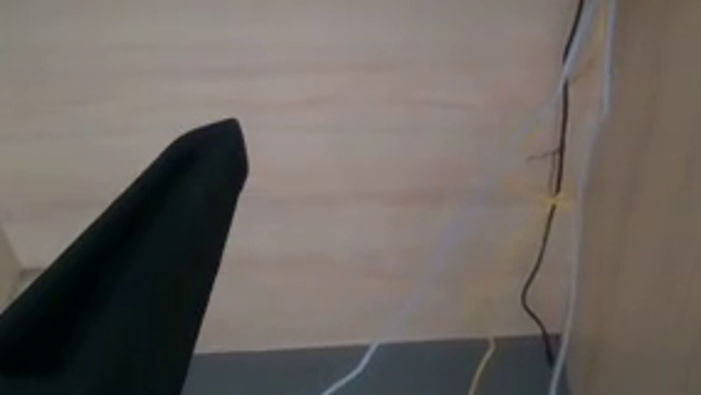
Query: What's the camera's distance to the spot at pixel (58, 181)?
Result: 1035 mm.
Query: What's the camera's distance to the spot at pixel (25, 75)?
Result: 932 mm.
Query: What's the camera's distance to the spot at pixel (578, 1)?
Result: 817 mm.
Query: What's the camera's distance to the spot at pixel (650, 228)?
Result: 737 mm.
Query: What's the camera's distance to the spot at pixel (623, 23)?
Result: 788 mm.
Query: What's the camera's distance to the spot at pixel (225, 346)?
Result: 1244 mm.
